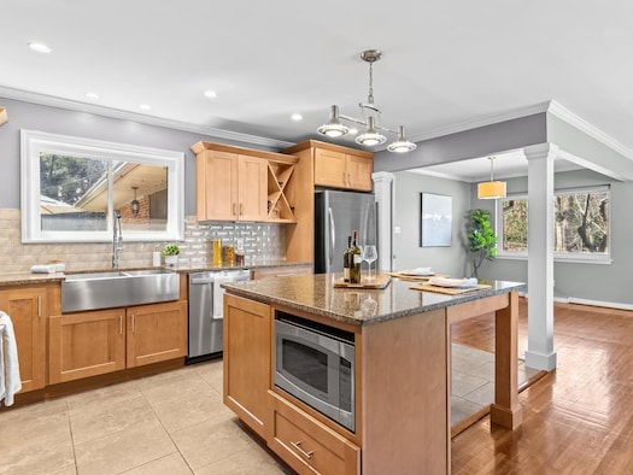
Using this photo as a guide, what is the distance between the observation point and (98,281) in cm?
315

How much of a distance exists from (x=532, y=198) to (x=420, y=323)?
97.0 inches

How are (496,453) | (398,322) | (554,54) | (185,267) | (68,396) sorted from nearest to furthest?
(398,322) < (496,453) < (554,54) < (68,396) < (185,267)

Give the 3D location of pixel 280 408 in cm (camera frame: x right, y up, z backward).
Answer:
(-18, -88, -195)

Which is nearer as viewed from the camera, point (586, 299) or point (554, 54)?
point (554, 54)

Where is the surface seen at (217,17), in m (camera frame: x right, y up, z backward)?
(-0.56, 1.27, -2.24)

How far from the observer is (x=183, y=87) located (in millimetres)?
3238

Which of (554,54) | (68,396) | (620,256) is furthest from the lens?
(620,256)

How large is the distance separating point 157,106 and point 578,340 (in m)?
5.27

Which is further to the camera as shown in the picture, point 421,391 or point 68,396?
point 68,396

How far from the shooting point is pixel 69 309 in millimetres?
3046

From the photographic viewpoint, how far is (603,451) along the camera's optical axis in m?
2.08

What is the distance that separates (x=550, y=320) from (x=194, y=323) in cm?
337

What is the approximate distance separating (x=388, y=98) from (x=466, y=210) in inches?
200

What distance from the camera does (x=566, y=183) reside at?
21.2ft

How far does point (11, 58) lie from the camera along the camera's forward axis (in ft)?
9.08

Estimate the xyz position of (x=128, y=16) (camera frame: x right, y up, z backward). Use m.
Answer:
(-1.06, 1.26, -2.24)

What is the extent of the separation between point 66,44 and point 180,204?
74.0 inches

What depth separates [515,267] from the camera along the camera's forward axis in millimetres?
7259

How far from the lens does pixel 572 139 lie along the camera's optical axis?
12.4 feet

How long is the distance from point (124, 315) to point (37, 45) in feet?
6.74

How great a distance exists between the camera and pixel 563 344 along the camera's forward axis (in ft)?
13.8

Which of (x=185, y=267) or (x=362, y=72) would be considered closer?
(x=362, y=72)
